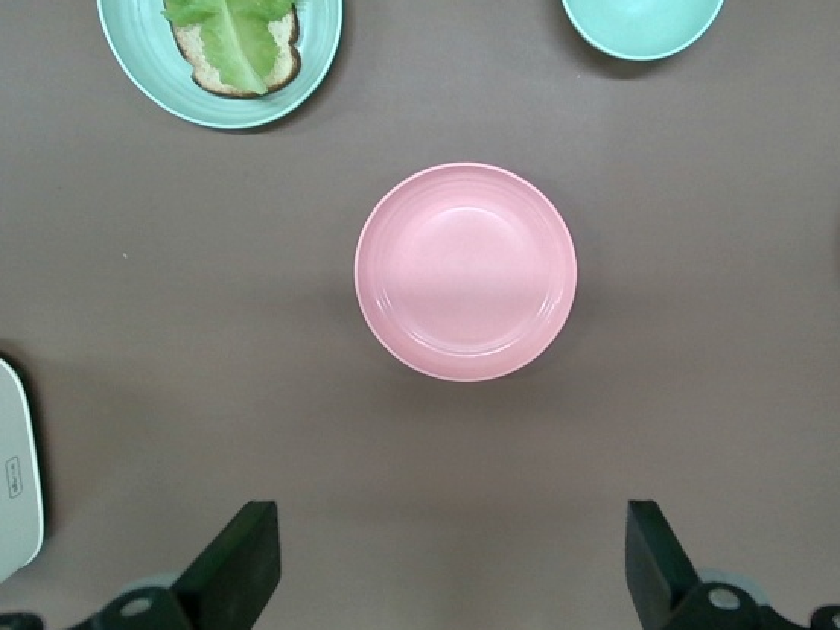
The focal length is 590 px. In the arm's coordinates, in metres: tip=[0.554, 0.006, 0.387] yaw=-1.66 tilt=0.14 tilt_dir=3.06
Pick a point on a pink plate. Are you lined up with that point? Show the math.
Pink plate: at (467, 270)
Where the gripper would land: (479, 264)
Gap right in the image ≈ -0.011 m
Gap up in the image ≈ -0.005 m
Image right, in the arm's axes = (cos(yaw), sin(yaw)) = (cos(-1.66), sin(-1.66)) = (-0.089, -0.996)
Image up, in the arm's axes = (-sin(yaw), cos(yaw)) = (0.996, -0.089)
Move = gap right * image right + gap up * image up = -0.011 * (-0.089, -0.996) + (-0.005) * (0.996, -0.089) = (-0.004, 0.011) m
New position = tip + move = (0.554, 0.006) + (-0.004, 0.011) = (0.550, 0.017) m
Length of the move = sqrt((-0.004)^2 + 0.011^2) = 0.012 m
Lined up (within 0.02 m)? 0.012 < 0.02, so yes
